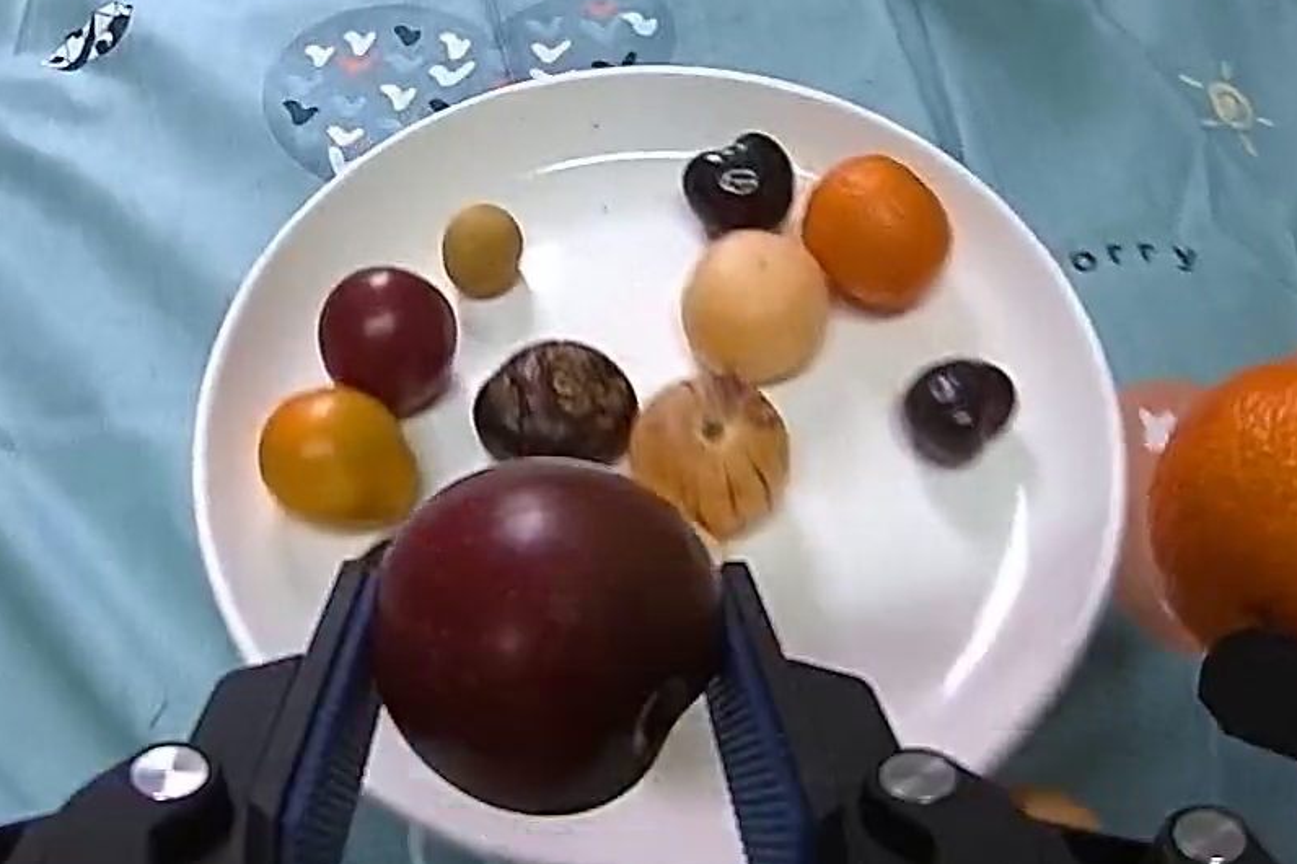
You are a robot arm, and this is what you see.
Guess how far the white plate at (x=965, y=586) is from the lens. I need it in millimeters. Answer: Its depth is about 248 mm.
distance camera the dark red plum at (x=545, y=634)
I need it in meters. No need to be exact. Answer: 0.10 m, roughly.
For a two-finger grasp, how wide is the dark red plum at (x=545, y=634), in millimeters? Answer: Looks like 36 mm.
